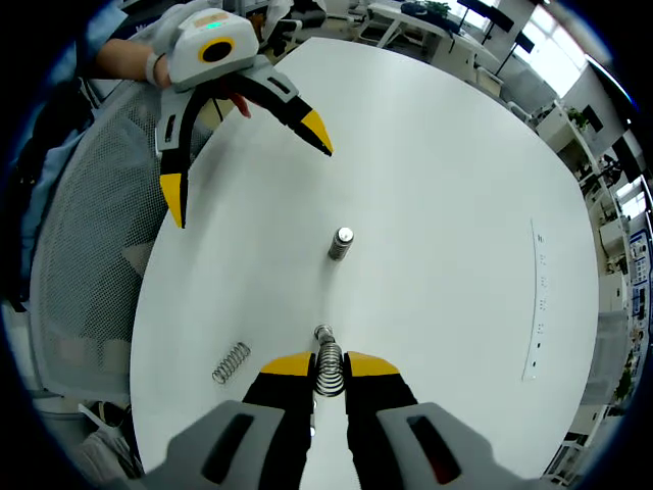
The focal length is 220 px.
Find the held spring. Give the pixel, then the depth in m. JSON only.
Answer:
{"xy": [329, 369], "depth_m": 0.097}

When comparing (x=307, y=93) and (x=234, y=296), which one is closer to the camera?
(x=234, y=296)

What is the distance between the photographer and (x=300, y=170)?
0.817 feet

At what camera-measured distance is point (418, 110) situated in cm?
31.0

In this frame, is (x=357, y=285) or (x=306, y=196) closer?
(x=357, y=285)

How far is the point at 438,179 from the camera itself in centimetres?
26.7

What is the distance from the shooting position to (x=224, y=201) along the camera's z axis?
230mm

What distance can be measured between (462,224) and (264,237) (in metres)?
0.252

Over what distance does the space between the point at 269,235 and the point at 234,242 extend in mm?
41

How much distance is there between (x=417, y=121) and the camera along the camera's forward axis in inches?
11.78

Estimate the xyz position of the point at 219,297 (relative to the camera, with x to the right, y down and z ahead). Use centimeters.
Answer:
(-11.7, 4.7, 20.2)

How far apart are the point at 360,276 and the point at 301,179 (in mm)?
132

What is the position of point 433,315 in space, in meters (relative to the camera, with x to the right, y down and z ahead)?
(0.116, 0.072, 0.217)

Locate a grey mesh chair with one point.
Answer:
(83, 256)

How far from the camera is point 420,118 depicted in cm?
30.3

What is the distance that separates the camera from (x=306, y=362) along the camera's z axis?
0.092m

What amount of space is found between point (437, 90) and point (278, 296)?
1.753ft

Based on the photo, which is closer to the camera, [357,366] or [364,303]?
[357,366]

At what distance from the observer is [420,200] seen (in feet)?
0.832
